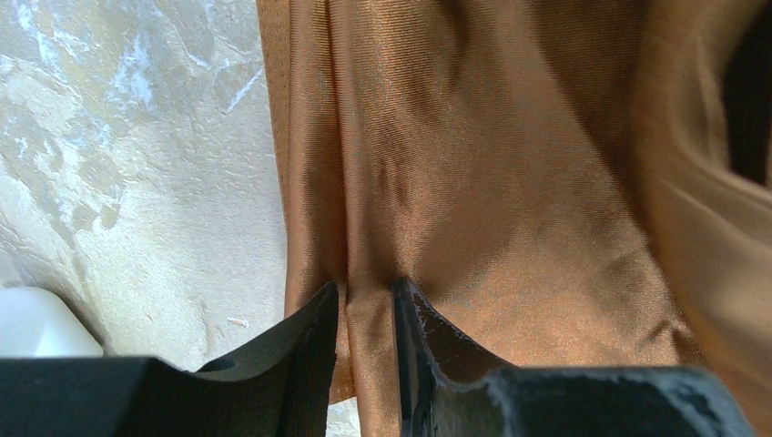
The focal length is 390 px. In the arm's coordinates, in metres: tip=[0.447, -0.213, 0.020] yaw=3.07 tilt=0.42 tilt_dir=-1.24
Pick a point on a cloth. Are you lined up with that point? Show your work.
Cloth: pixel (505, 155)
Going straight down, the gripper lands at: (371, 288)
Error right in the image ≈ 0.043 m
Error up in the image ≈ 0.052 m
Image right, in the arm's axes = (cos(yaw), sin(yaw)) = (cos(3.07), sin(3.07)) = (-0.997, 0.072)
Image up, in the arm's axes = (-sin(yaw), cos(yaw)) = (-0.072, -0.997)
Move = error right × image right + error up × image up = 0.043 × (-0.997, 0.072) + 0.052 × (-0.072, -0.997) = (-0.047, -0.049) m
Goal = tip + move = (0.447, -0.213) + (-0.047, -0.049) = (0.400, -0.262) m
Length of the move = √((-0.047)² + (-0.049)²) = 0.068 m
Lined up (within 0.02 m)? 0.068 ≥ 0.02, so no
